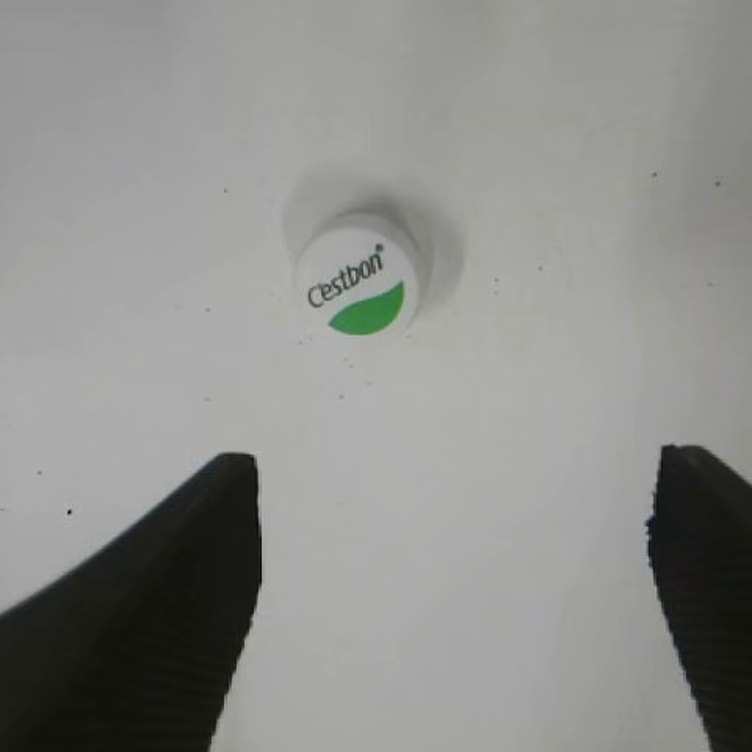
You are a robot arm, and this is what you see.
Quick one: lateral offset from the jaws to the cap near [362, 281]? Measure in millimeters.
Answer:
20 mm left
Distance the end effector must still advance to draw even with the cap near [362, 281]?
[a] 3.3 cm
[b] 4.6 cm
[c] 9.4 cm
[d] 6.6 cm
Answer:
d
